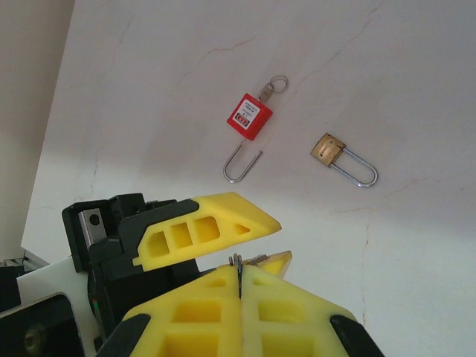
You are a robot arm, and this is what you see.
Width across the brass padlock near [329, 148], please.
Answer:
Around 2.5 centimeters
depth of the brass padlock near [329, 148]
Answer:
Around 31.4 centimeters
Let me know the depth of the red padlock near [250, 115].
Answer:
Around 35.9 centimeters
